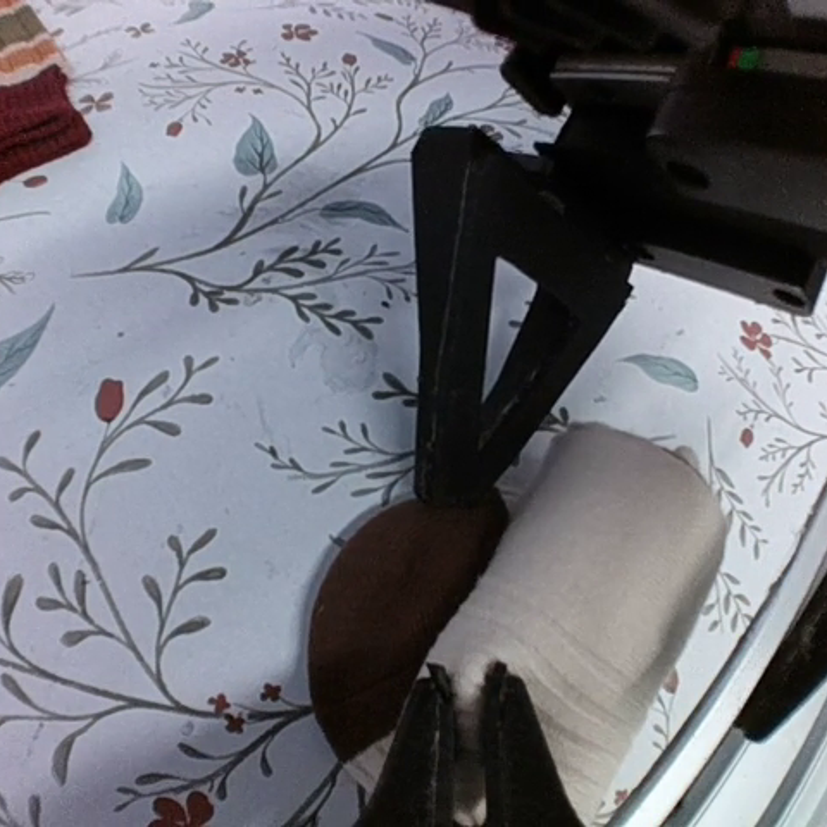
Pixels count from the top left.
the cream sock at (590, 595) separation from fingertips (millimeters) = 28
